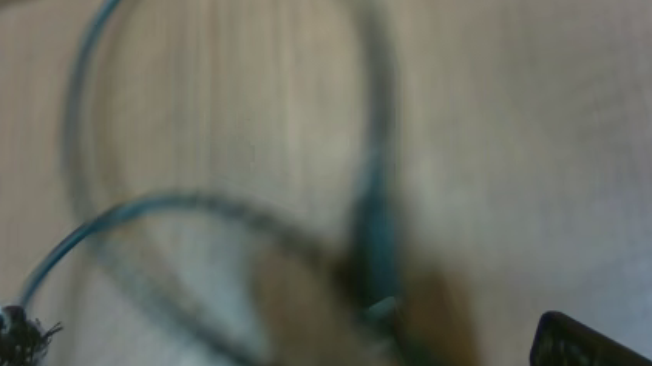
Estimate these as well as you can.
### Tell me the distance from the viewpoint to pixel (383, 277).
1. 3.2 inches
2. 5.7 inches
2. 5.7 inches

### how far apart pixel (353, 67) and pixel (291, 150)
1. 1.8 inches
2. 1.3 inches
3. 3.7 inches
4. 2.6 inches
2. 1.3 inches

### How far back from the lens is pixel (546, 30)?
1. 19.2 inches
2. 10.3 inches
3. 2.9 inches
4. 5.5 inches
4. 5.5 inches

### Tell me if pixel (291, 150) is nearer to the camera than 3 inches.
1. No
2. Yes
1. No

